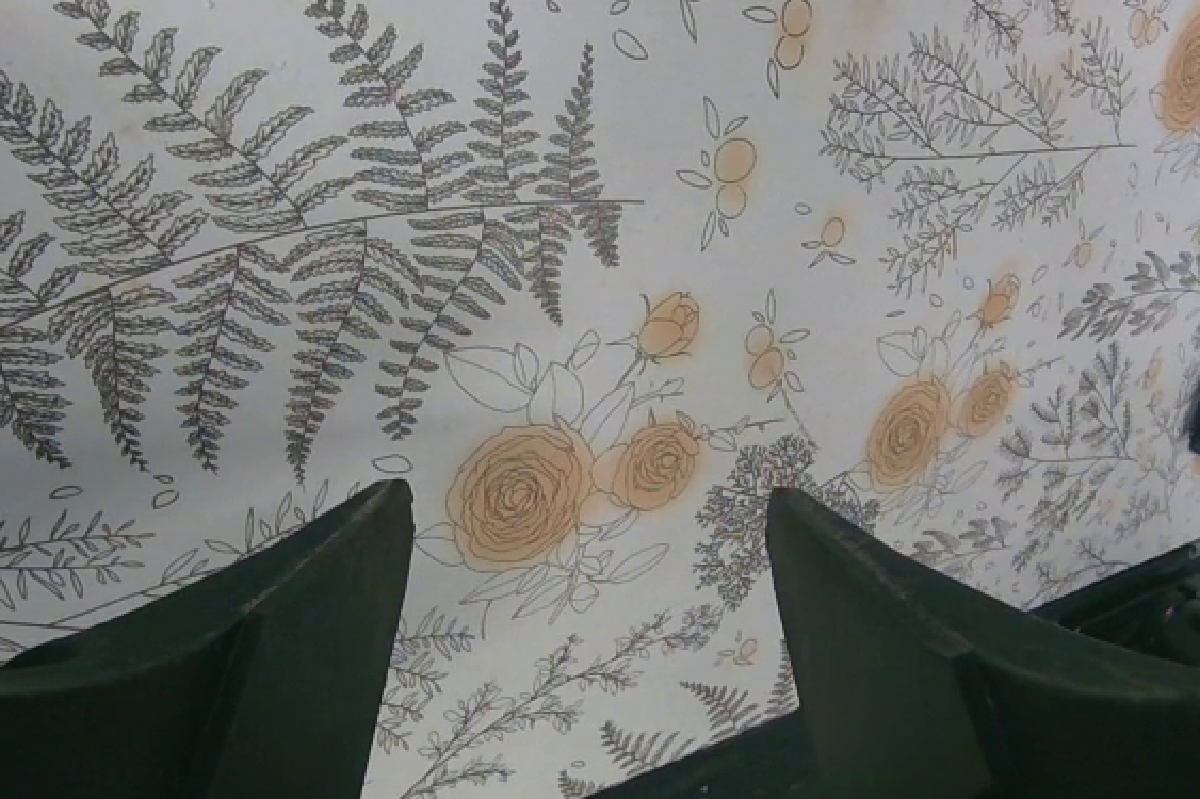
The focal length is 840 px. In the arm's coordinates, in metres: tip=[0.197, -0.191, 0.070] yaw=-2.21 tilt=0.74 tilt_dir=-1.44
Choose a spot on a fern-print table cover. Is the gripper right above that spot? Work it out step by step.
Fern-print table cover: at (604, 214)
Going straight down, the gripper lands at: (461, 407)
Error right in the image ≈ 0.037 m
Error up in the image ≈ 0.041 m
Image right, in the arm's axes = (cos(yaw), sin(yaw)) = (cos(-2.21), sin(-2.21)) = (-0.597, -0.803)
Image up, in the arm's axes = (-sin(yaw), cos(yaw)) = (0.803, -0.597)
Move = error right * image right + error up * image up = 0.037 * (-0.597, -0.803) + 0.041 * (0.803, -0.597) = (0.011, -0.054) m
New position = tip + move = (0.197, -0.191) + (0.011, -0.054) = (0.208, -0.245) m
Length of the move = sqrt(0.011^2 + (-0.054)^2) = 0.055 m
Lined up (within 0.02 m)? 0.055 >= 0.02, so no
